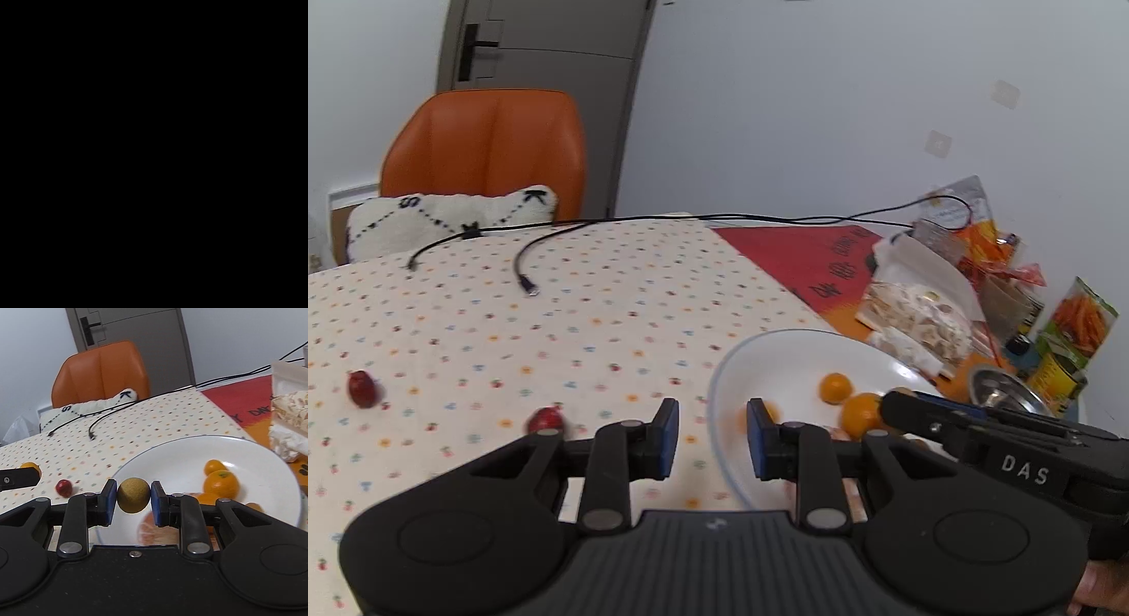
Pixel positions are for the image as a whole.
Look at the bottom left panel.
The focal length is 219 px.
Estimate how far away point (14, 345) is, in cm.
148.9
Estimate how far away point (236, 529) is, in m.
0.06
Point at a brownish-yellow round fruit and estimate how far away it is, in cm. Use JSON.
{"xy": [133, 495], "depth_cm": 12.2}
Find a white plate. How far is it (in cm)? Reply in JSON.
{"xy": [173, 455], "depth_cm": 28.4}
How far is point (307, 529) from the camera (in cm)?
14.7
